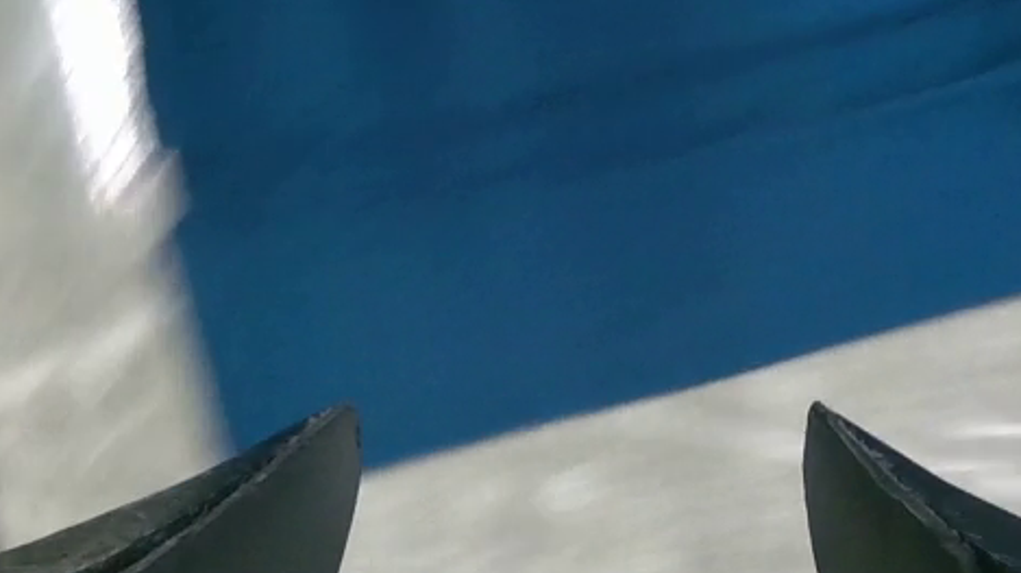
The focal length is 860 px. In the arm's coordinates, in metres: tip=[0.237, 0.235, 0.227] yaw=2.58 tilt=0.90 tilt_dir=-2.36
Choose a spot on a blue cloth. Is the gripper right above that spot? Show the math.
Blue cloth: at (543, 151)
Going straight down, the gripper lands at: (457, 362)
Offset right in the picture ≈ 0.035 m
Offset up in the picture ≈ 0.088 m
Picture right, in the arm's axes = (cos(yaw), sin(yaw)) = (cos(2.58), sin(2.58)) = (-0.846, 0.533)
Picture up, in the arm's axes = (-sin(yaw), cos(yaw)) = (-0.533, -0.846)
Move = offset right * picture right + offset up * picture up = 0.035 * (-0.846, 0.533) + 0.088 * (-0.533, -0.846) = (-0.077, -0.056) m
Target = tip + move = (0.237, 0.235) + (-0.077, -0.056) = (0.160, 0.179) m
Distance to move = sqrt((-0.077)^2 + (-0.056)^2) = 0.095 m
Lined up (within 0.02 m)? 0.095 >= 0.02, so no
